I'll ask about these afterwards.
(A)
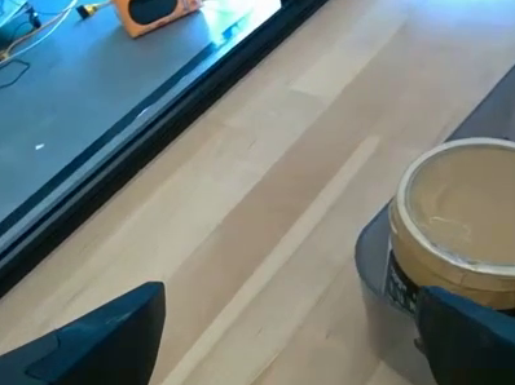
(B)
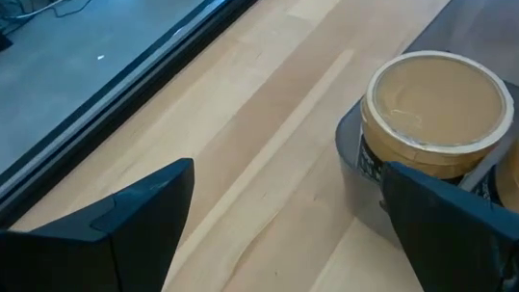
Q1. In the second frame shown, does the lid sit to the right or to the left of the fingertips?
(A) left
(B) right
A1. (B) right

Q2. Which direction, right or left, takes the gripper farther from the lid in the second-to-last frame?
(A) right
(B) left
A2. (B) left

